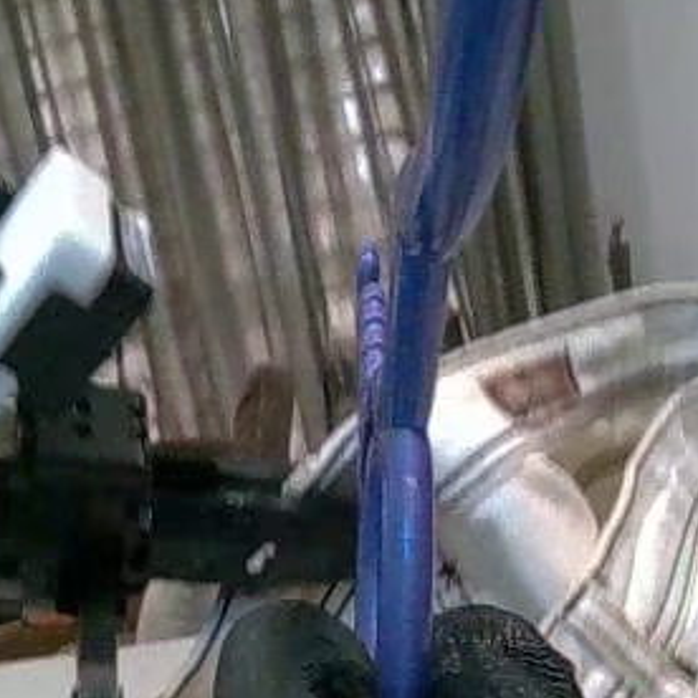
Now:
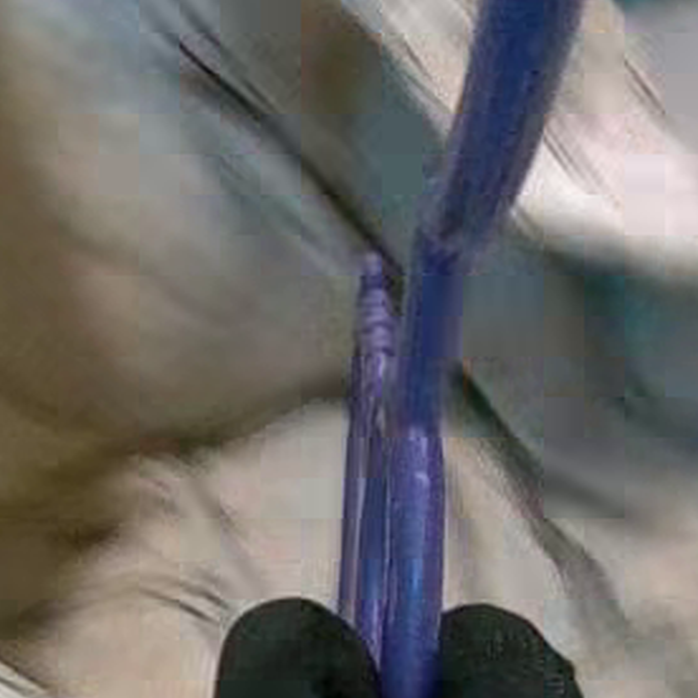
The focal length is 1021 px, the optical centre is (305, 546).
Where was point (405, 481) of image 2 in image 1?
moved
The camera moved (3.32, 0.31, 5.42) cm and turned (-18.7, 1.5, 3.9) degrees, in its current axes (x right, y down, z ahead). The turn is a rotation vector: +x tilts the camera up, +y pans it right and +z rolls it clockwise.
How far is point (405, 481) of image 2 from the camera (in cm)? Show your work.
Match in image 1: it moved, so can't triangulate
Depth by eye ~ 8.9 cm
